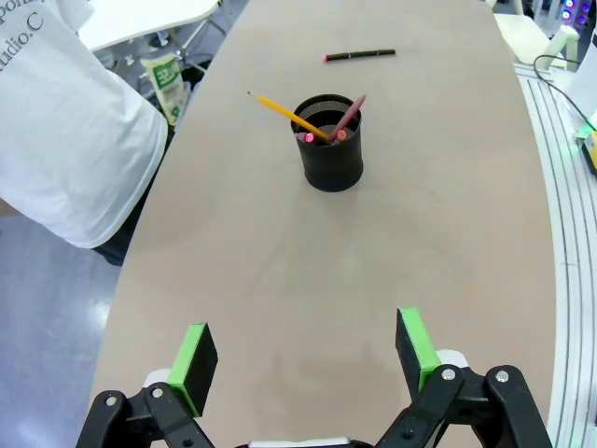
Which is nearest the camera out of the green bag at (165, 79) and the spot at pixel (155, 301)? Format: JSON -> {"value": "spot at pixel (155, 301)"}
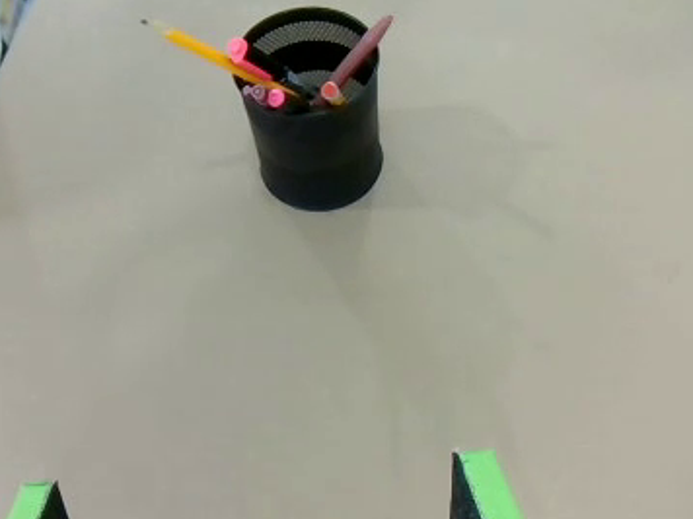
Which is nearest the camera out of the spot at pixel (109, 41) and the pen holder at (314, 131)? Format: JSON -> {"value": "pen holder at (314, 131)"}
